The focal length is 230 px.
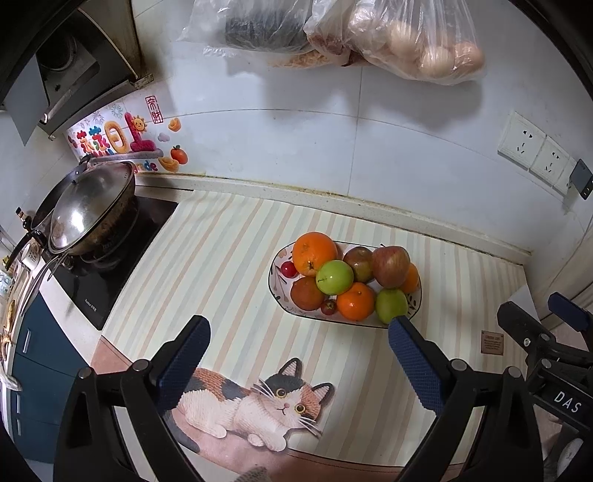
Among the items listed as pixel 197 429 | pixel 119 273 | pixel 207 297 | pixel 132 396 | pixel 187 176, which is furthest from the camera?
pixel 187 176

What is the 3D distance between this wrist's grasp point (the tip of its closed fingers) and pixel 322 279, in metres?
0.189

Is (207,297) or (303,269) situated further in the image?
(207,297)

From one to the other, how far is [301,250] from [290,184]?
204mm

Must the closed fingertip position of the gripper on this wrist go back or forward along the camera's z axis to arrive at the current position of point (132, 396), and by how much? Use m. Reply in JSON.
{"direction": "back", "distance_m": 0.084}

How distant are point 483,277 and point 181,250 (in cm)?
69.6

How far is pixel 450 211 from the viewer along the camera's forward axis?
1.322ft

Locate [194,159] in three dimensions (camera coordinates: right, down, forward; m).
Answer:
(-0.268, -0.237, 0.512)

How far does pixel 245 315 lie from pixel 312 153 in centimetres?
32.6

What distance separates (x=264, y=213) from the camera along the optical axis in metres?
0.517

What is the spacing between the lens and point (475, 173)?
309 millimetres

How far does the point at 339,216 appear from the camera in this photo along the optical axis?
502mm

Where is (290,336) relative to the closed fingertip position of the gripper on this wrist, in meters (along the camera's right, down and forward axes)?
(-0.012, 0.105, 0.227)

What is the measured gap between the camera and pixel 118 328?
0.357 metres

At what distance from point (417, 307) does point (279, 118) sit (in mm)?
416

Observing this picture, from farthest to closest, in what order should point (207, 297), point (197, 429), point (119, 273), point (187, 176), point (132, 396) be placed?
point (187, 176) > point (119, 273) > point (207, 297) > point (197, 429) > point (132, 396)

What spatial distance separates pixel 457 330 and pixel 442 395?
0.390m

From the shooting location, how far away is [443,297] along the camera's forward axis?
37.7 cm

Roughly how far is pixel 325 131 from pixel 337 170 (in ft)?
0.293

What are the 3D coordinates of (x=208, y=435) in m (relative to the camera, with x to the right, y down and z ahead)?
(-0.144, 0.296, 0.256)

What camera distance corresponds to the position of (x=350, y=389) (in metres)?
0.301

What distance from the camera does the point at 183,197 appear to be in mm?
573

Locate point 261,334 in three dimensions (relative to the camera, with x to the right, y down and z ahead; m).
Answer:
(-0.062, 0.140, 0.360)

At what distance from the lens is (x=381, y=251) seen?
0.317 m

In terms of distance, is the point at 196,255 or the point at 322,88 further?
the point at 196,255

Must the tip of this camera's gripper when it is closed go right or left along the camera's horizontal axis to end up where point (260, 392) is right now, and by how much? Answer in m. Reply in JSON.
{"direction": "left", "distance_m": 0.058}

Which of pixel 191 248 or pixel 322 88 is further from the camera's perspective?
pixel 191 248
